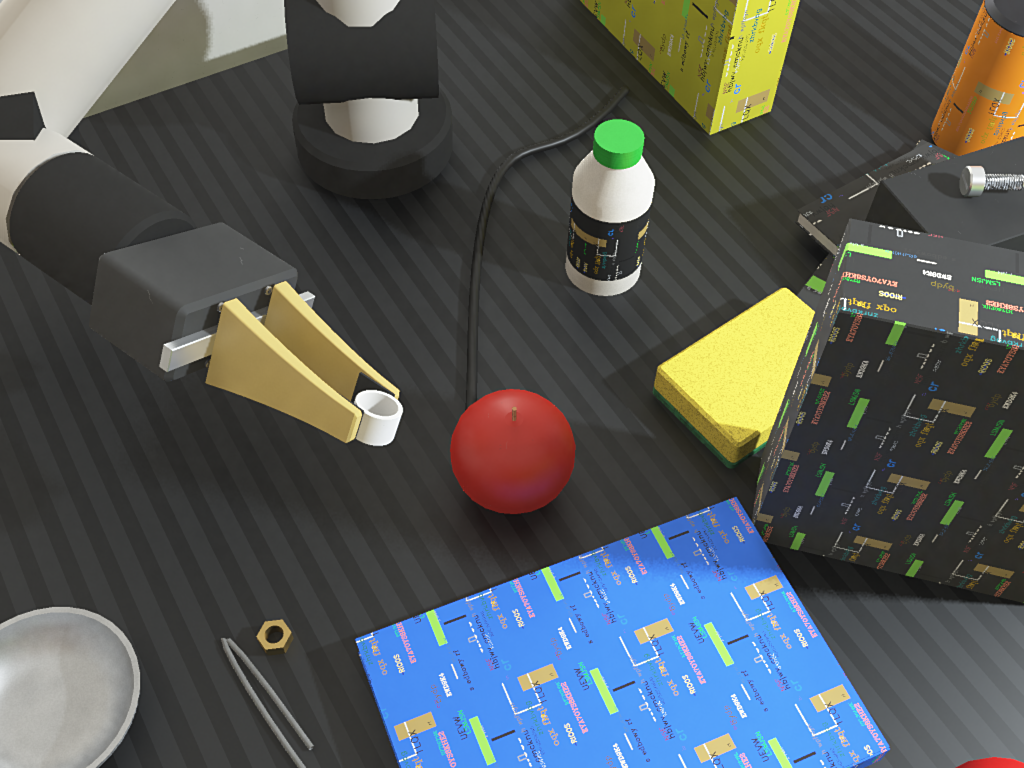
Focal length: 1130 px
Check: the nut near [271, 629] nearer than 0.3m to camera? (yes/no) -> No
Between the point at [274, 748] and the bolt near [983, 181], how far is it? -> Around 0.529m
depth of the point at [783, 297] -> Around 0.727m
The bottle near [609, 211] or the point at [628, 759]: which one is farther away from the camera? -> The bottle near [609, 211]
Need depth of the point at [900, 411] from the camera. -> Around 0.530m
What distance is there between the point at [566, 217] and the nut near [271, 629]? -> Around 0.358m
